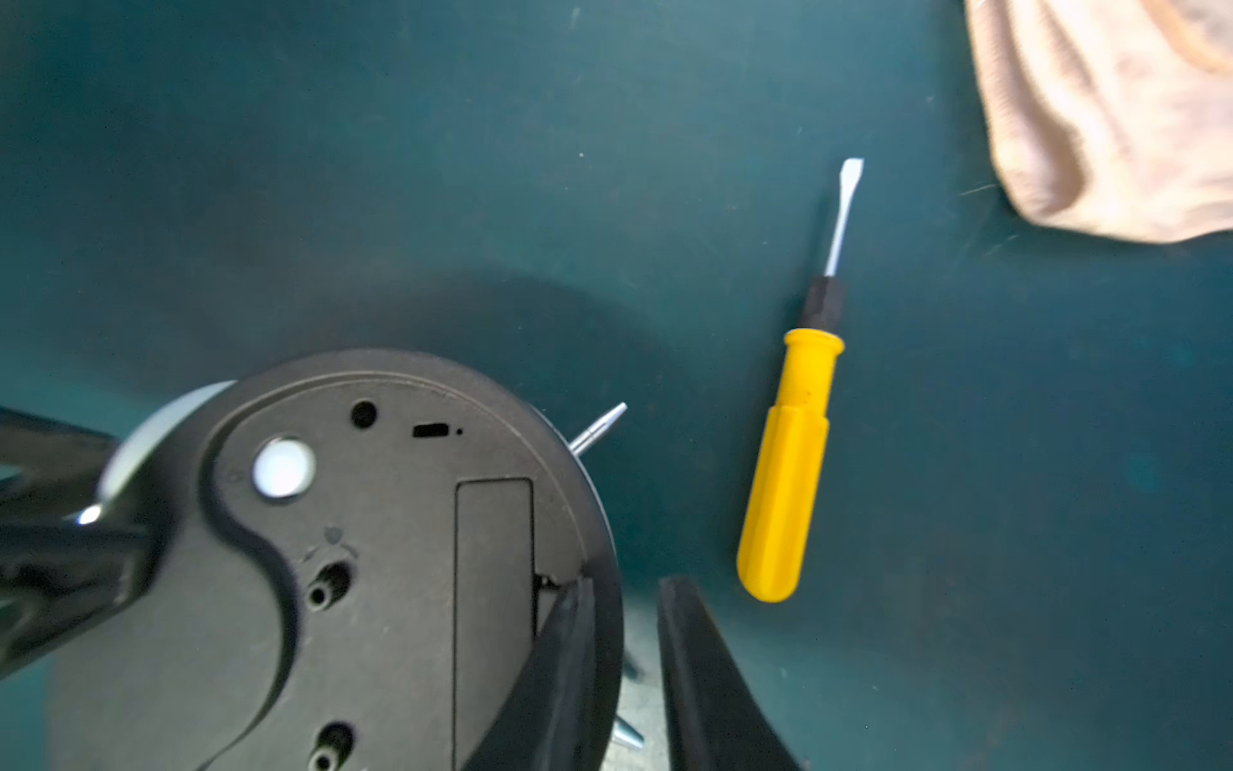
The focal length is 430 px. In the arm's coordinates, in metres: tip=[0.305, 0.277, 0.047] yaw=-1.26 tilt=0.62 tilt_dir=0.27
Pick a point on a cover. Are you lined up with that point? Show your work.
Cover: pixel (494, 601)
Going straight down, the gripper lands at: (618, 613)
Gap right in the image ≈ -0.026 m
Gap up in the image ≈ 0.004 m
Image right, in the arm's axes = (cos(yaw), sin(yaw)) = (cos(-1.26), sin(-1.26)) = (0.306, -0.952)
Image up, in the arm's axes = (-sin(yaw), cos(yaw)) = (0.952, 0.306)
Move = gap right * image right + gap up * image up = -0.026 * (0.306, -0.952) + 0.004 * (0.952, 0.306) = (-0.004, 0.026) m
Target = tip + move = (0.305, 0.277) + (-0.004, 0.026) = (0.301, 0.303) m
Distance to move = sqrt((-0.004)^2 + 0.026^2) = 0.026 m
Lined up (within 0.02 m)? 0.026 >= 0.02, so no
